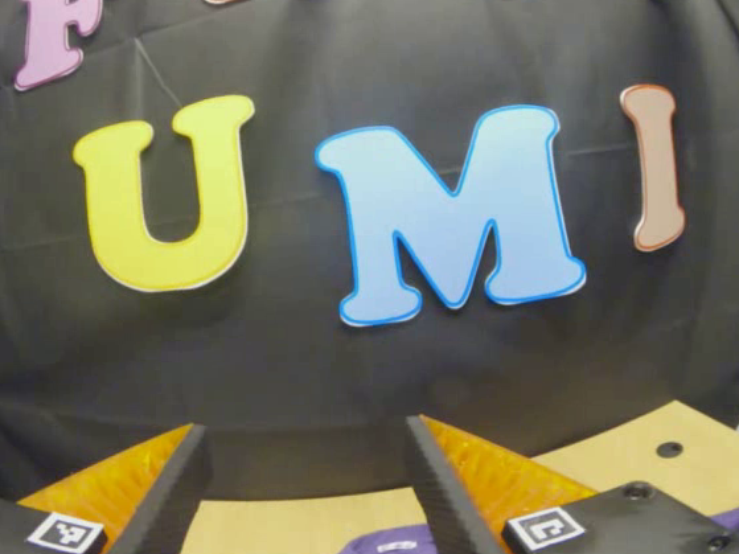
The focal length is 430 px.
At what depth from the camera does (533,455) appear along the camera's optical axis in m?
0.735

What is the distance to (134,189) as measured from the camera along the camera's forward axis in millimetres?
683

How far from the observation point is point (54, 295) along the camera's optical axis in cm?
67.9

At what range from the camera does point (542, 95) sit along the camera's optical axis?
25.60 inches

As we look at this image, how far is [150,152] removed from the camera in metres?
0.687

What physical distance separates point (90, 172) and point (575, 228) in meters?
0.931

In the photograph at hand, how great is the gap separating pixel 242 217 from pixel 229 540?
65.9 centimetres

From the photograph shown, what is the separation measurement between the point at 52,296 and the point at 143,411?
0.328m

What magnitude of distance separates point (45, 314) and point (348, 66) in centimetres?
83.4

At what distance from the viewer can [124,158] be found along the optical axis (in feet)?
2.237

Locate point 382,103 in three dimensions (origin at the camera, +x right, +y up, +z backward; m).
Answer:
(0.030, 0.337, -0.669)

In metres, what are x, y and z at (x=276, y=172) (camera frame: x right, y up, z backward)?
(-0.156, 0.201, -0.677)

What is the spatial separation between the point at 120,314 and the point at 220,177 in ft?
1.141

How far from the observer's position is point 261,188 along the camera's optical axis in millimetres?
678

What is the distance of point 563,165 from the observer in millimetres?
657

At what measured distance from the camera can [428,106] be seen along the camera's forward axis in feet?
2.180

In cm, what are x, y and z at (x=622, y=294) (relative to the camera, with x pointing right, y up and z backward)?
(48.8, -5.2, -70.3)

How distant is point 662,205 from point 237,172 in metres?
0.815
